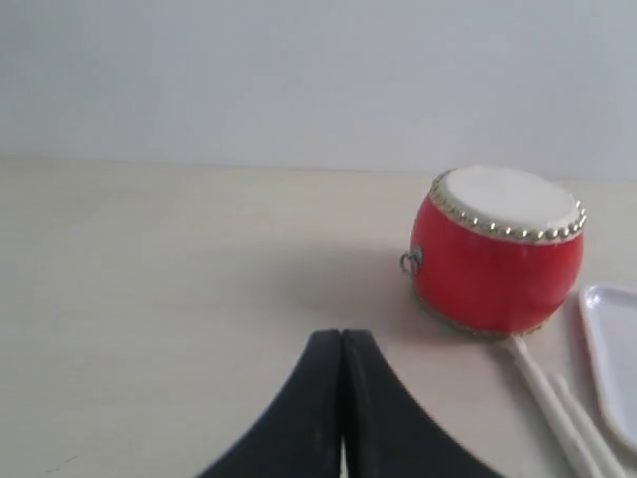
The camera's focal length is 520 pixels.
So if the arm pushes the gripper 400 millimeters forward, do the fingertips end up past the drumsticks or not? True or false?
True

Would moving the drum left or right bring it to the horizontal centre of the image?
left

In this photo, which way must the drumsticks travel vertically to reach the drum: up or down?
up

Is the drumsticks to be moved right or left in the image to line up with the gripper, which stays still?
left

